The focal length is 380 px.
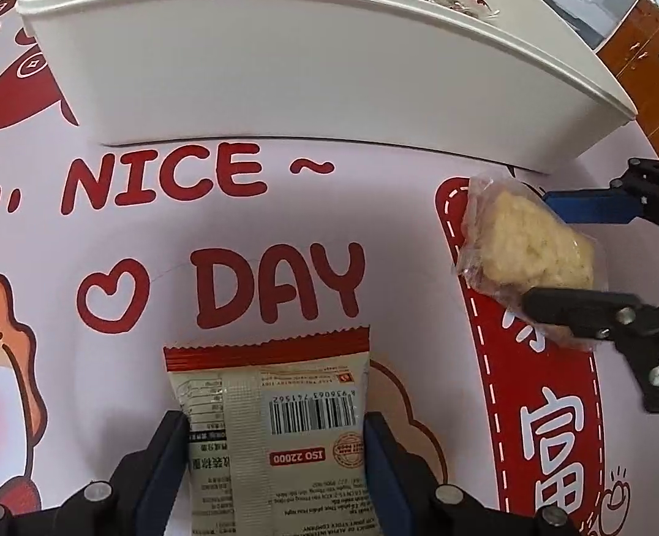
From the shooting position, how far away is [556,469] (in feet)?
0.48

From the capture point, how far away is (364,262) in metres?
0.16

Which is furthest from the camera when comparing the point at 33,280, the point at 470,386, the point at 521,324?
the point at 521,324

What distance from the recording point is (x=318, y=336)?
0.398 ft

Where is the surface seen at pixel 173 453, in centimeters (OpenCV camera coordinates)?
(-4.0, 4.8, 8.4)

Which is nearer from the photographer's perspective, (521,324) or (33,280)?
(33,280)

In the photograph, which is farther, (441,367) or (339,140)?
(339,140)

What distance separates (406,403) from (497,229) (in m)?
0.09

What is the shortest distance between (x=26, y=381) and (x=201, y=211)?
9.8 cm

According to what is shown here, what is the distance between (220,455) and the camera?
0.311ft

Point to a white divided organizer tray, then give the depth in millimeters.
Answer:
(333, 62), 132 millimeters

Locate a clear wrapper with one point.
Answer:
(534,247)

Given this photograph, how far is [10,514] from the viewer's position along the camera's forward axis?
0.05 meters

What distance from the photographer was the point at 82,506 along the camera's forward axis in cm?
5.3

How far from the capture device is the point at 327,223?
0.530 ft

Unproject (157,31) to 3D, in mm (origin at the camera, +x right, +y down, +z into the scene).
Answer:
(-52, -83, 99)

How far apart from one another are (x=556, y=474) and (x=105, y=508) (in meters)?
0.19

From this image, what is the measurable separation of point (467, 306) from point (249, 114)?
128mm

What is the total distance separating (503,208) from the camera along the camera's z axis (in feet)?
0.54
